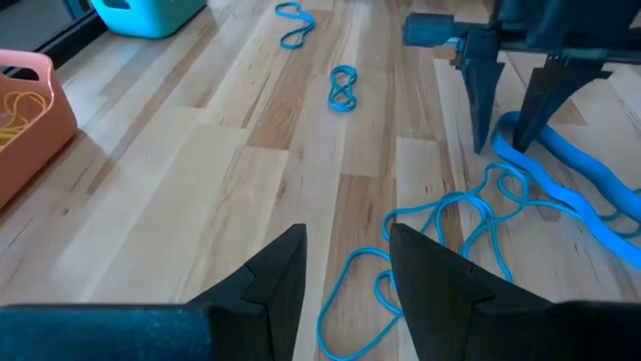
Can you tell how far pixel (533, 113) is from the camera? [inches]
9.6 in.
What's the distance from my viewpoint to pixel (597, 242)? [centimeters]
21.4 cm.
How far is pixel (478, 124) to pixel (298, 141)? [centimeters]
14.4 cm.
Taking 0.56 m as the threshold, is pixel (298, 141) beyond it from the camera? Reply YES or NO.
NO.
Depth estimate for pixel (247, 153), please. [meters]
0.266 m.
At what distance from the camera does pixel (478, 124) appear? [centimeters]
25.3 cm.
